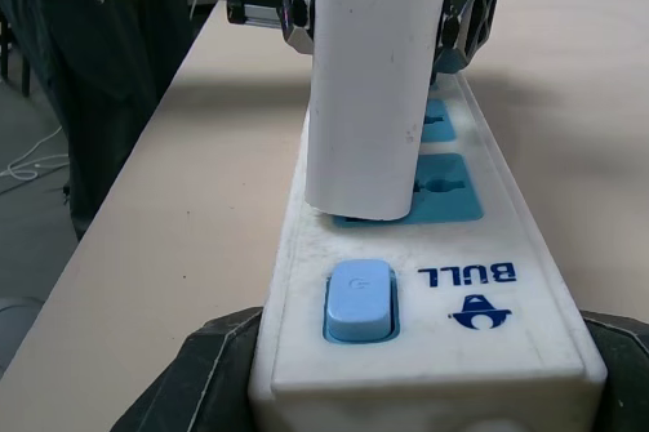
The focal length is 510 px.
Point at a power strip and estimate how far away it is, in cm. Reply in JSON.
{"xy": [427, 353], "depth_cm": 7.8}
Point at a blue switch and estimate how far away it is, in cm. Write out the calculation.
Position in the image: (359, 302)
Opposite edges: (327, 301), (391, 301)
Size in pixels = 391 - 327 = 64 px
Physical size ≈ 1.0 cm
Distance from the camera = focal length × physical size / size in pixels = 510 × 1.0 / 64 = 8.0 cm
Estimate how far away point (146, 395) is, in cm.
6.6
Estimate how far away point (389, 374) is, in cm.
7.5
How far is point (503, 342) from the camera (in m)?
0.079
